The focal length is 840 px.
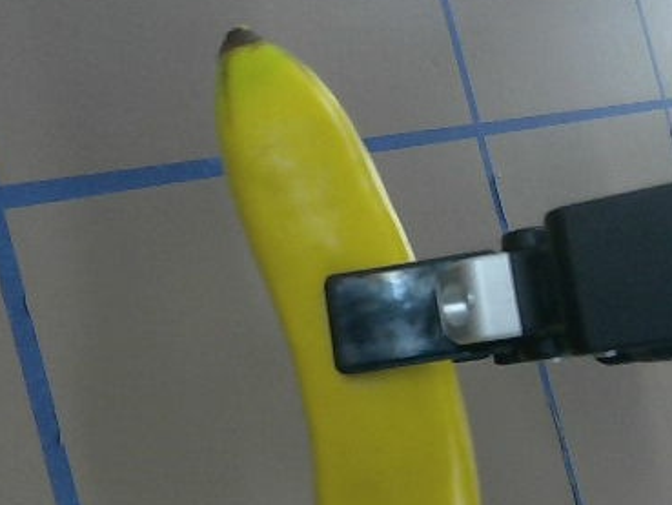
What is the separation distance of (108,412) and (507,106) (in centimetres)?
43.0

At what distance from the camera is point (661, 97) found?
0.92m

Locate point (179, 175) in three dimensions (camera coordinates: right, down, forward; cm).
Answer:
(-7.8, -3.8, 41.6)

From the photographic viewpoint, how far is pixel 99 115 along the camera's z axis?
0.39 metres

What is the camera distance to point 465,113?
0.62 meters

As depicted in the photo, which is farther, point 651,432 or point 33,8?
point 651,432

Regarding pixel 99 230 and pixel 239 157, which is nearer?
pixel 239 157

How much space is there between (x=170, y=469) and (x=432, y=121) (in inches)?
12.49

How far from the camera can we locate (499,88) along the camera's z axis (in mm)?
668

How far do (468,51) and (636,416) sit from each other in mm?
343

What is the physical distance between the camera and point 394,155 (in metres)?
0.55

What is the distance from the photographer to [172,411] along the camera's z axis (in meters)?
0.39

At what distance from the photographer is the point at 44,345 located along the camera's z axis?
1.134ft

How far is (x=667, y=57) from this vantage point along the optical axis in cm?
96.0

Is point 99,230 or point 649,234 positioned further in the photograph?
point 99,230

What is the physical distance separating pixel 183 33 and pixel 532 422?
0.37 meters

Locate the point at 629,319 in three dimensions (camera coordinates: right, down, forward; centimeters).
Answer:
(5.4, 1.3, 15.9)

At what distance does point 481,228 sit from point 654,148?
14.27 inches

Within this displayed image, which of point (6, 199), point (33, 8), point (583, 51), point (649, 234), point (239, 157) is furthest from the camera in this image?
point (583, 51)

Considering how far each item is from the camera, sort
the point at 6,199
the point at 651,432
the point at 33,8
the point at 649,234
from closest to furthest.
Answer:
1. the point at 649,234
2. the point at 6,199
3. the point at 33,8
4. the point at 651,432

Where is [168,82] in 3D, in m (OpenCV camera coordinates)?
(-0.084, -0.085, 0.421)

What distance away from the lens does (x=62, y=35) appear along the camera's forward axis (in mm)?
381

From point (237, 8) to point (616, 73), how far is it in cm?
50.3
